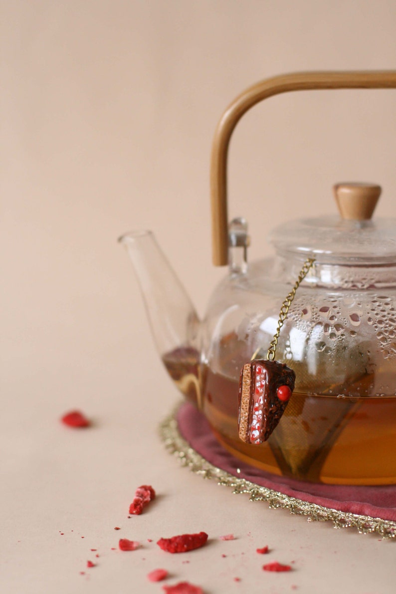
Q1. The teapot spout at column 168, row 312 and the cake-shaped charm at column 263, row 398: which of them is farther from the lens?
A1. teapot spout

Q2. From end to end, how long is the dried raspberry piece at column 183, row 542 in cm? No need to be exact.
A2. 2

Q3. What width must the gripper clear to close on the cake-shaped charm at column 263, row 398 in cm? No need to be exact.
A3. 2

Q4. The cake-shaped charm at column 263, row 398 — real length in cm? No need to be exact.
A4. 3

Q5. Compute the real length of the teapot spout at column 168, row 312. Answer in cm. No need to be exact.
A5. 9

